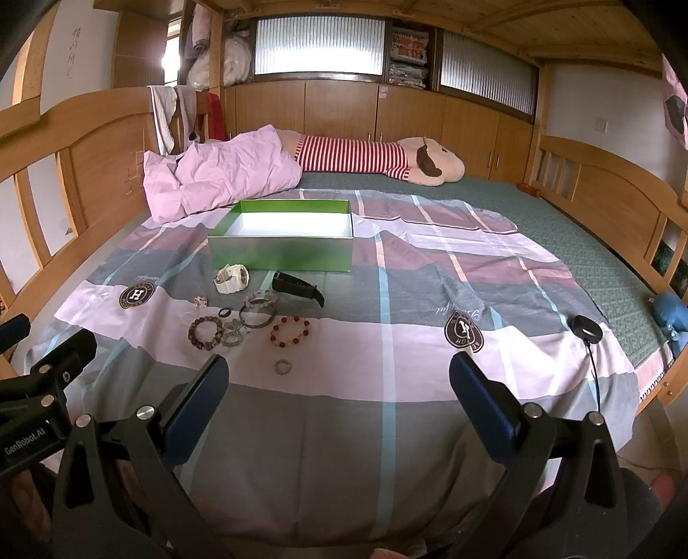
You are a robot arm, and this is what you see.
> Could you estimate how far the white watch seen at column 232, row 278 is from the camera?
16.3 in
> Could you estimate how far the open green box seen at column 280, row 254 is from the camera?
18.3 in
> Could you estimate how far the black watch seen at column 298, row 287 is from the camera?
16.7 in
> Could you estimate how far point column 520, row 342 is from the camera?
13.1 in
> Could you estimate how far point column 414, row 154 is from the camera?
42.3 in
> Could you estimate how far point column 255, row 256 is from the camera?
18.4 in
